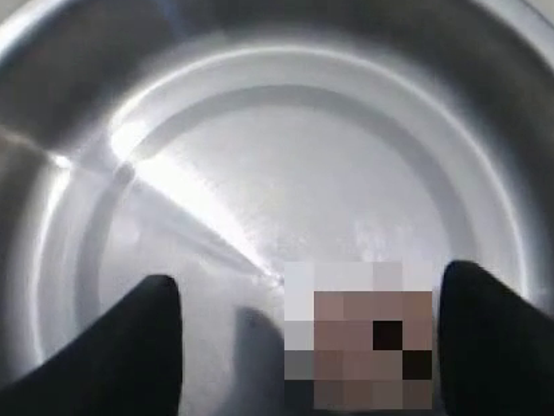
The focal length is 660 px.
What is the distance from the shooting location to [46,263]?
0.196 m

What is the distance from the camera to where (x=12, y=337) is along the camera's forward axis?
0.622ft

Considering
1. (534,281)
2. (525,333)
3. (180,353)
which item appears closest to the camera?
(525,333)

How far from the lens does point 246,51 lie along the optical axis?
0.657 feet

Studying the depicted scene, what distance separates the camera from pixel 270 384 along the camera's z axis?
188mm

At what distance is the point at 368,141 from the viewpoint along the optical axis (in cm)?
19.6

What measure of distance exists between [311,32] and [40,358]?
0.122 metres

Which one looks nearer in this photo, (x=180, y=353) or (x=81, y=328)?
(x=180, y=353)

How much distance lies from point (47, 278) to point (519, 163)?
0.137 m

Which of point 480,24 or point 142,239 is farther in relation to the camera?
point 142,239

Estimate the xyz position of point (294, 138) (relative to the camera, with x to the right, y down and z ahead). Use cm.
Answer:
(0.5, -2.1, 19.9)

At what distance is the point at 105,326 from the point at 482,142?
0.127m

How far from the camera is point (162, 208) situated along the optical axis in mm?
199

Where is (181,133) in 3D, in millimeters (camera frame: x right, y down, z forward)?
(-29, -23, 202)

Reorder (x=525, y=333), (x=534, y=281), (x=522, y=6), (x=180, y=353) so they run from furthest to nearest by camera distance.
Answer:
1. (x=534, y=281)
2. (x=522, y=6)
3. (x=180, y=353)
4. (x=525, y=333)

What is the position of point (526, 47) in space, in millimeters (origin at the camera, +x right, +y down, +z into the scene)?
(59, -38, 154)

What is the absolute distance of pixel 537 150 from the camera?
17.1 centimetres

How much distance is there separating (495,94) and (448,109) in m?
0.018

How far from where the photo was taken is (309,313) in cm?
19.1

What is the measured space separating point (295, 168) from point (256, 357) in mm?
55

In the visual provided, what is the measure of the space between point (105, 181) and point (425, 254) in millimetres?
97

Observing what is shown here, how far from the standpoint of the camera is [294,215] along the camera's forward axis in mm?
195

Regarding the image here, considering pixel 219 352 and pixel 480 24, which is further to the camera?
pixel 219 352
